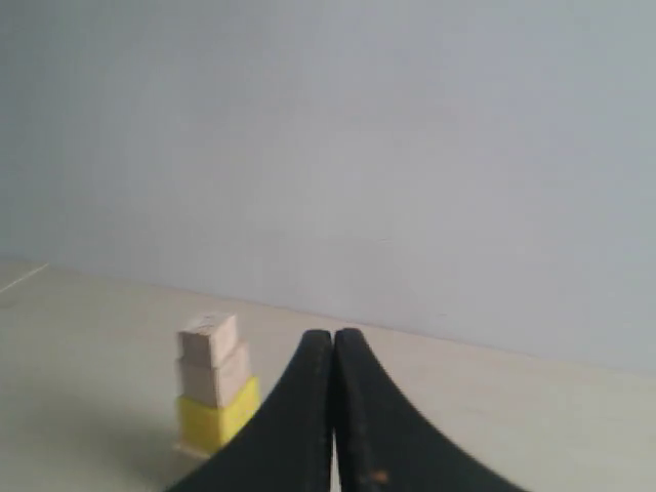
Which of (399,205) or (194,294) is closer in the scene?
(399,205)

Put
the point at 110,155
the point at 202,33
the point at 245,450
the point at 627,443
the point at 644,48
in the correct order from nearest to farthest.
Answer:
the point at 245,450
the point at 644,48
the point at 627,443
the point at 202,33
the point at 110,155

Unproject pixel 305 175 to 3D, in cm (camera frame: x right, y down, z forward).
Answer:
(-3.1, -7.7, 75.6)

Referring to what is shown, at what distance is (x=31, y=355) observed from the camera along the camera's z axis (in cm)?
82.3

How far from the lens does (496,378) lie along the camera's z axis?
0.712 metres

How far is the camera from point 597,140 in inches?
23.10

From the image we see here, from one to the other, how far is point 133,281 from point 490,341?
2.206 feet

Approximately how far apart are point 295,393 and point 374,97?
61.3 cm

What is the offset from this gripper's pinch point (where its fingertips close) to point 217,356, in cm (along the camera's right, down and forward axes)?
(-10.9, 9.4, 38.3)

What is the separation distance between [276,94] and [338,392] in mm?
659

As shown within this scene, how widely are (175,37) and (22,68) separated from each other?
1.071ft

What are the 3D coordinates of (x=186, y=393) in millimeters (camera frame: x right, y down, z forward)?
(-151, 179, 548)

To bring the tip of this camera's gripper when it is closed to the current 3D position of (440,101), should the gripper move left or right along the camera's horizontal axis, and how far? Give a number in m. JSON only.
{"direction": "right", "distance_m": 0.141}

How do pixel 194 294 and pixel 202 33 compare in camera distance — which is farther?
pixel 194 294

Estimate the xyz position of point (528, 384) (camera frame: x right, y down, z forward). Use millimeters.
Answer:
(277, 216, 698)

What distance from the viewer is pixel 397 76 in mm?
640

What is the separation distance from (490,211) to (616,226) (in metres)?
0.147

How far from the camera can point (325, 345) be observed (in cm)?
10.6

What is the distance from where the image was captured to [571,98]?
0.578 metres

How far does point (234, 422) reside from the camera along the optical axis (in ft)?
1.800

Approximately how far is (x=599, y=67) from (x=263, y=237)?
1.732 ft

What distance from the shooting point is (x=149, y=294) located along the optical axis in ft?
3.138

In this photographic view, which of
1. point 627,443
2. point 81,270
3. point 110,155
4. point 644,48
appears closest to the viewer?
point 644,48

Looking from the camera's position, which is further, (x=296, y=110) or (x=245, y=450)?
(x=296, y=110)

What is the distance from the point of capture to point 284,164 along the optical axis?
0.761 m

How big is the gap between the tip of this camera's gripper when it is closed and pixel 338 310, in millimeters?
745

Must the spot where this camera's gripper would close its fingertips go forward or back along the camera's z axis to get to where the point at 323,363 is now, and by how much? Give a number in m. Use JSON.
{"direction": "back", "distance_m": 0.022}
